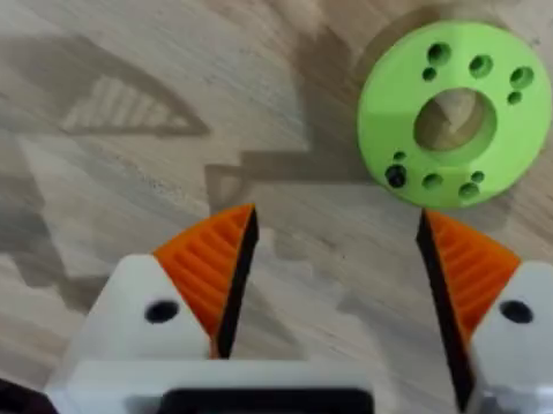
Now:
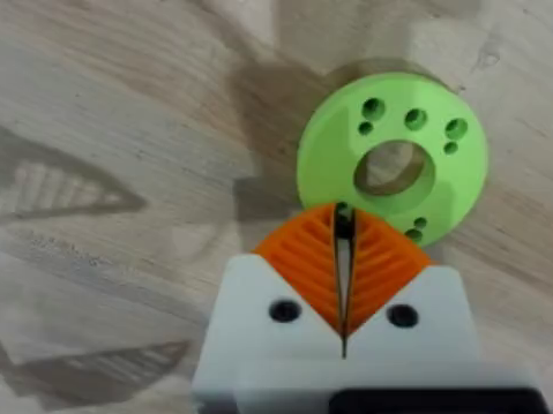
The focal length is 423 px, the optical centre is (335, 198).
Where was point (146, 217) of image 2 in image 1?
[208, 145]
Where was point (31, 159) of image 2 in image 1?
[110, 74]
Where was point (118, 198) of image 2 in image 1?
[184, 123]
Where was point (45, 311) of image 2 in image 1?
[103, 228]
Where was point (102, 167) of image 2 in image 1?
[173, 89]
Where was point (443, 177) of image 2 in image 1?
[504, 130]
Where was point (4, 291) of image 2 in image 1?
[68, 202]
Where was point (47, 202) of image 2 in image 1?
[119, 119]
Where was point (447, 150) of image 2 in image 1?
[510, 100]
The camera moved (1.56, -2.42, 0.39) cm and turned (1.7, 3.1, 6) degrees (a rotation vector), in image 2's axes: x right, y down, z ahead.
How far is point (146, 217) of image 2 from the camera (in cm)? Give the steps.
Match in image 1: (208, 145)
Lens distortion: small
With the camera's turn undone = (208, 145) rotated by (-1.7, -3.1, -6) degrees = (179, 172)
Shift in y = 172 − 217 = -45 px
Pixels from centre = 172 − 198 = -26 px
Depth = (focal length × move down − pixels from centre × move ahead) ÷ shift = (423 × (-2.42) − (-26) × 0.39) ÷ (-45) = (-1023.66 − (-10.14)) ÷ (-45) = -1013.52 ÷ (-45) = 22.5 cm
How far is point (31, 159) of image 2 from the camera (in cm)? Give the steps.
Match in image 1: (110, 74)
Lens distortion: small
With the camera's turn undone = (110, 74) rotated by (-1.7, -3.1, -6) degrees = (70, 110)
Shift in y = 110 − 159 = -49 px
Pixels from centre = 110 − 198 = -88 px
Depth = (focal length × move down − pixels from centre × move ahead) ÷ shift = (423 × (-2.42) − (-88) × 0.39) ÷ (-49) = (-1023.66 − (-34.32)) ÷ (-49) = -989.34 ÷ (-49) = 20.2 cm
